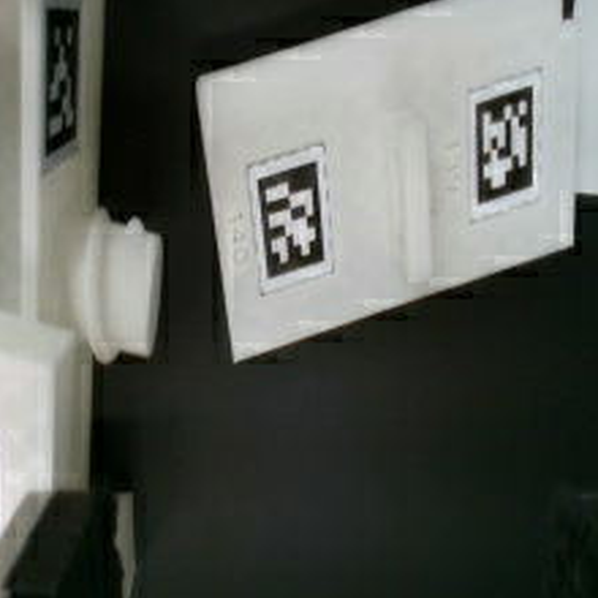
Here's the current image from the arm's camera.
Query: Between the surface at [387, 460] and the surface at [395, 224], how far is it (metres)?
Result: Roughly 0.06 m.
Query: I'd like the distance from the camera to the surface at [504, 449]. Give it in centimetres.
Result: Looks like 19 cm.
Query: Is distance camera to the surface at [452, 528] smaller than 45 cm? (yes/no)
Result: Yes.
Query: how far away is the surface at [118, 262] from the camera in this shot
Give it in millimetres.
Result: Its depth is about 115 mm.
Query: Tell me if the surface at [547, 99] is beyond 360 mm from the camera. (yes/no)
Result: No.
